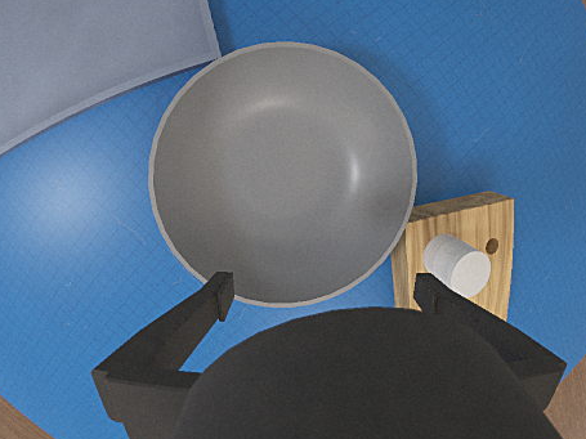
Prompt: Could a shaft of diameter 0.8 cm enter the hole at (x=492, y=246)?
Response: Yes

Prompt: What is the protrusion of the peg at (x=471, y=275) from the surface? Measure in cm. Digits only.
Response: 3.7

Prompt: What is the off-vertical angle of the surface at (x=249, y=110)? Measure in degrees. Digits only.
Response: 59

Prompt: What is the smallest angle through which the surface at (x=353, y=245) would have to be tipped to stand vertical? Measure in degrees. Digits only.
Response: 37

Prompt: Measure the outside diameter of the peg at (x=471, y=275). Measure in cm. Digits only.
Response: 3.1

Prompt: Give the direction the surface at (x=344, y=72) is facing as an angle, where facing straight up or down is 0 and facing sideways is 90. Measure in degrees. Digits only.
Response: 70

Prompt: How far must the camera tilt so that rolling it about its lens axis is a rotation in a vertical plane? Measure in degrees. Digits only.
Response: 75

